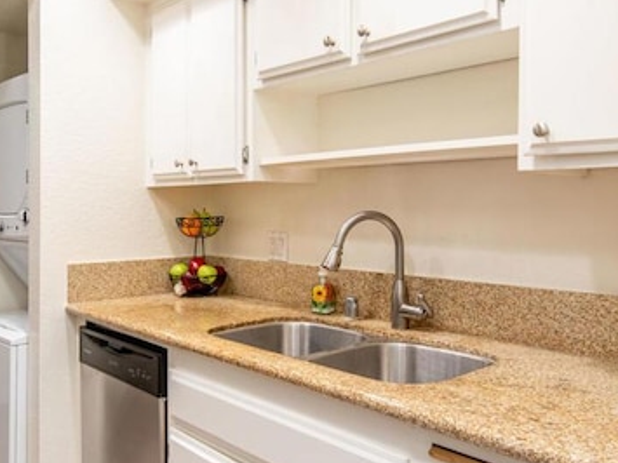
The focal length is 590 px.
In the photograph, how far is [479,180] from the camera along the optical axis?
1731mm

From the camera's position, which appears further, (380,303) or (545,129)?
(380,303)

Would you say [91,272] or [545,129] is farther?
[91,272]

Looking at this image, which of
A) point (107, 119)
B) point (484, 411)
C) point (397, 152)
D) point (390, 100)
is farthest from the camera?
point (107, 119)

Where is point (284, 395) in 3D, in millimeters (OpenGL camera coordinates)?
(-58, -376, -1346)

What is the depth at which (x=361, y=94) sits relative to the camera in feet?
6.49

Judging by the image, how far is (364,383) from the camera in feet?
3.94

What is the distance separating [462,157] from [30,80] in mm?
1580

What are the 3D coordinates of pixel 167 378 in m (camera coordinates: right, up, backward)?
(-0.41, -0.43, -1.69)

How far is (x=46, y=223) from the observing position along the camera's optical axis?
2095mm

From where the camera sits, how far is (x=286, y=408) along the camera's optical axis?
134 cm

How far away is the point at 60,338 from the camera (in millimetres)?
2128

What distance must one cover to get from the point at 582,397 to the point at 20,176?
209cm

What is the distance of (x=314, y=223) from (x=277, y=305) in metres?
0.34

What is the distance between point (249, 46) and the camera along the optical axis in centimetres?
196

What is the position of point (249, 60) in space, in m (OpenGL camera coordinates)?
(-0.20, 0.57, -1.96)

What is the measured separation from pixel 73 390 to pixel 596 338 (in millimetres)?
1742

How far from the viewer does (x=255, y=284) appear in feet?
7.80

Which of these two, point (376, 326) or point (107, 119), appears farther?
point (107, 119)

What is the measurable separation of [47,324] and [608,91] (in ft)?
6.17

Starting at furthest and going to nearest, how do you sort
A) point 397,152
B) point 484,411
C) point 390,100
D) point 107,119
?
point 107,119
point 390,100
point 397,152
point 484,411

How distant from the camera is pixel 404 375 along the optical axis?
5.52ft

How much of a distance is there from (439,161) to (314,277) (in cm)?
63
